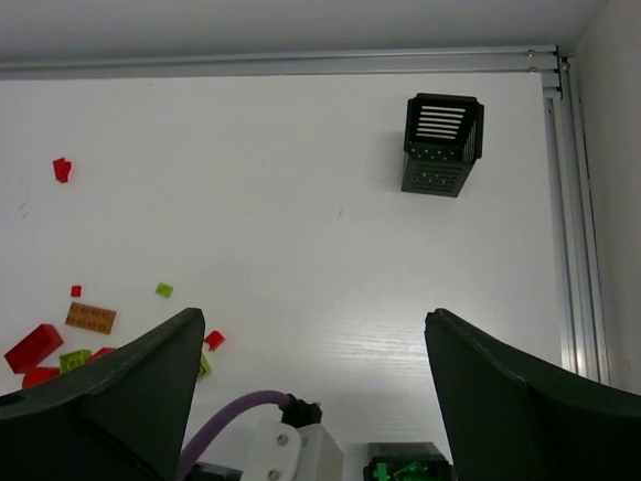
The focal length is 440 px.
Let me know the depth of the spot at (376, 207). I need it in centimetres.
57.9
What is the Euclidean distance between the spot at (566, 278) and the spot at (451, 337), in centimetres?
49.4
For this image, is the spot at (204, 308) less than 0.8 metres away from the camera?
Yes
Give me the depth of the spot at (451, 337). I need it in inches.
4.7
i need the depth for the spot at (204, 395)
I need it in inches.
21.2
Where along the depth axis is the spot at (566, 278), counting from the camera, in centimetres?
53.3
